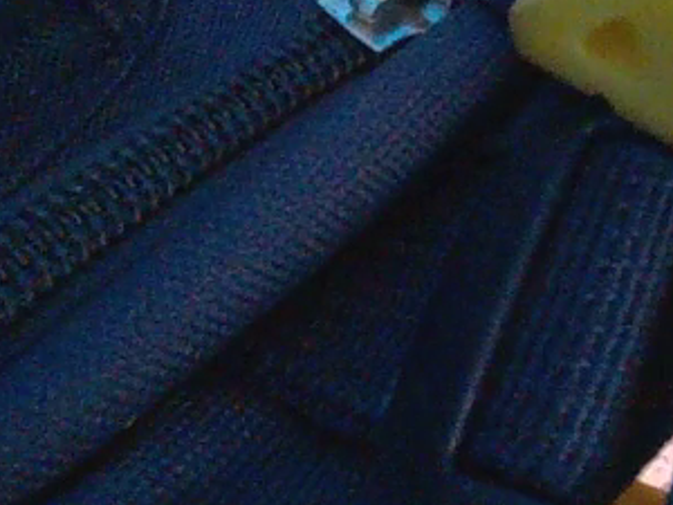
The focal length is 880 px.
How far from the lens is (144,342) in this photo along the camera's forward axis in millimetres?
69

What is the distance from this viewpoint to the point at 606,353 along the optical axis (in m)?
0.055

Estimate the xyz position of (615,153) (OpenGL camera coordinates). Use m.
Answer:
(0.019, 0.007, -0.057)

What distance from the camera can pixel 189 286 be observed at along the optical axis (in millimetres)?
68

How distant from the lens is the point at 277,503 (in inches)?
2.83

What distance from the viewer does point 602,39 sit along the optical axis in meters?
0.055

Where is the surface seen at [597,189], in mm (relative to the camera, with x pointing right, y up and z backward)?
(17, 4, -56)

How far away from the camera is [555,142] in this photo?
61 mm

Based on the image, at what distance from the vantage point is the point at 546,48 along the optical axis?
2.31 inches

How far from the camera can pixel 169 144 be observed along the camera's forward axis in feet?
0.240

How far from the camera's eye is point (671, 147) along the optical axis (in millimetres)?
55
